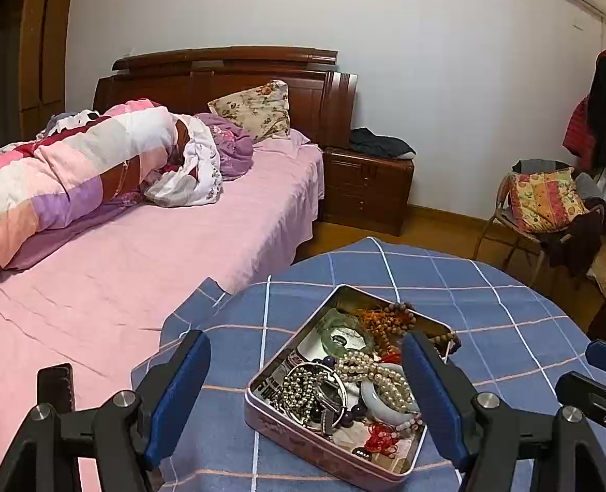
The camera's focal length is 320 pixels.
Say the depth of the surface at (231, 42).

About 1.88 m

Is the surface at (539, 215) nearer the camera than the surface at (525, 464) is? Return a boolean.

False

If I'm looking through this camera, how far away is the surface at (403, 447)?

About 0.24 m

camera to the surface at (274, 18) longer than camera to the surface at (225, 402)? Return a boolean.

True

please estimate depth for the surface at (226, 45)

About 1.90 m

